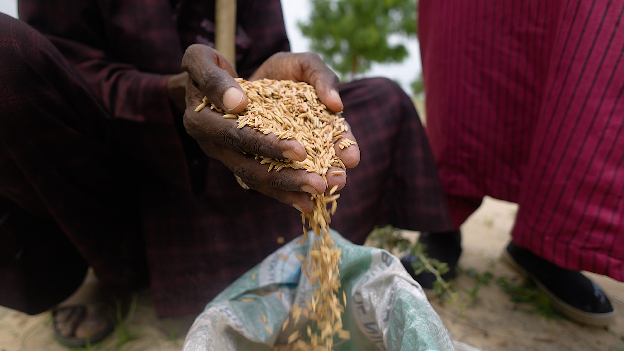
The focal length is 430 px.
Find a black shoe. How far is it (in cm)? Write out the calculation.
Pixel: (563, 288)
Edges: (506, 249), (614, 320)
Span in pixels = sqrt((614 - 506)^2 + (320 - 249)^2) = 129 px
Physical span ≈ 24.0 cm
Distance from the camera = focal length * physical span / span in pixels = 430 * 24.0 / 129 = 80.0 cm
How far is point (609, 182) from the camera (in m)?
0.64
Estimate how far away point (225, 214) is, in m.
0.74
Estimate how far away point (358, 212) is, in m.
0.83
